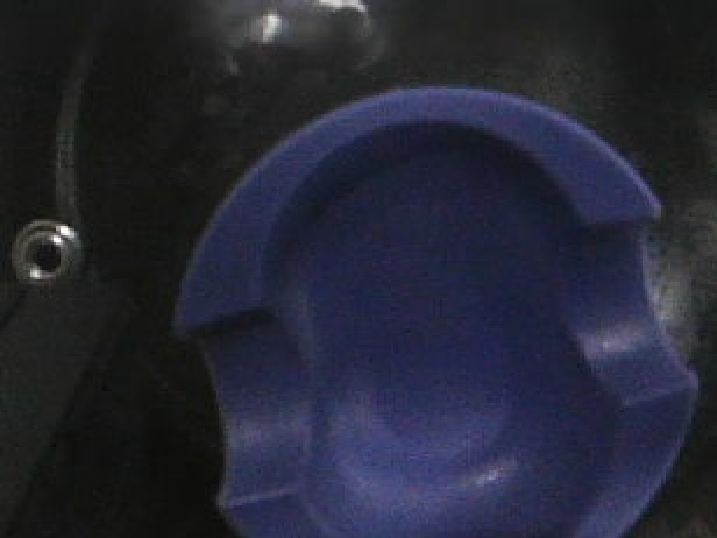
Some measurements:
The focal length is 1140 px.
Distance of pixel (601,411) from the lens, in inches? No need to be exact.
Its depth is about 5 inches.
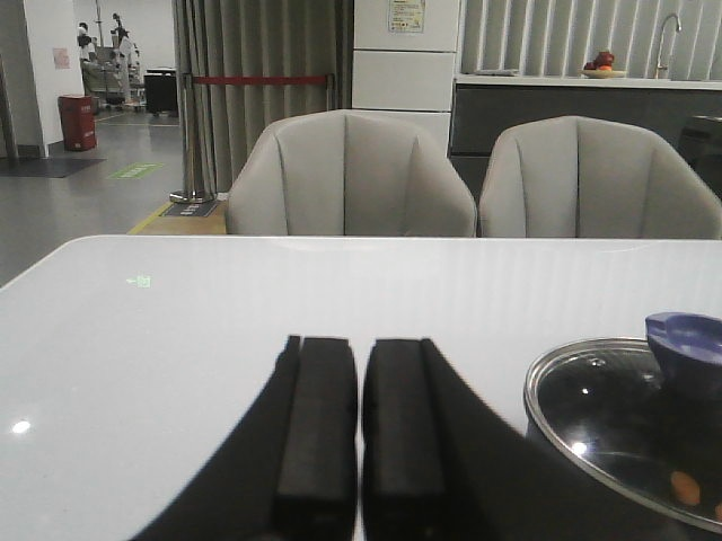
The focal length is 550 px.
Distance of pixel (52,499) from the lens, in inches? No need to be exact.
Its depth is about 14 inches.
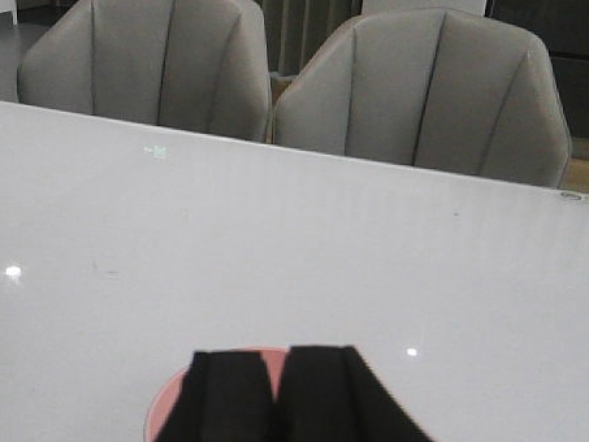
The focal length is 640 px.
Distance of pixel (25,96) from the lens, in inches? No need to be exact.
Its depth is about 46 inches.
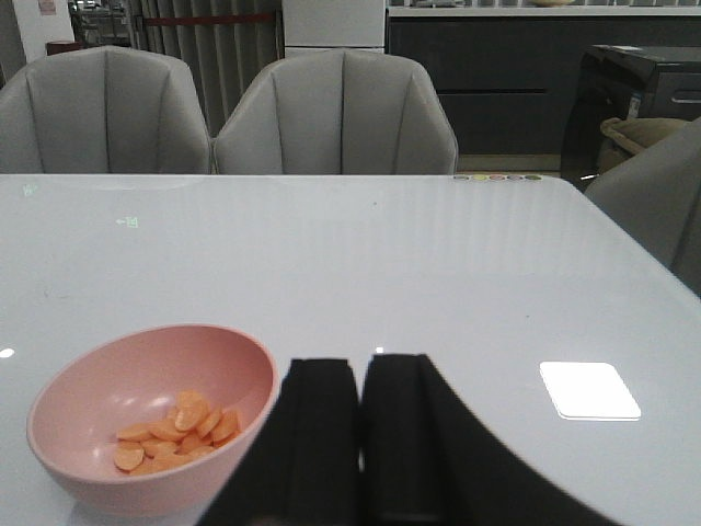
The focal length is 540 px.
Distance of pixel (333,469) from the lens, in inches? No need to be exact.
Its depth is about 3 inches.
